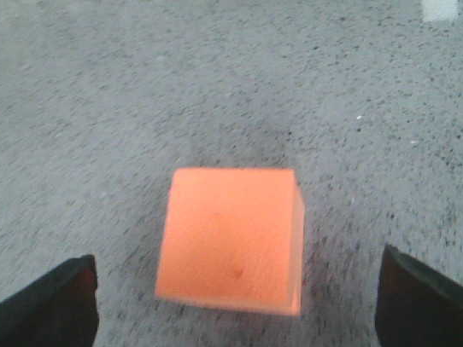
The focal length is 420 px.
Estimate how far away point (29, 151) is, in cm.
31.1
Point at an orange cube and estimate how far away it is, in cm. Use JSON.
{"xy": [231, 256], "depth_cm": 18.2}
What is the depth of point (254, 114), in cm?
27.4
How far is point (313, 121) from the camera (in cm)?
26.2
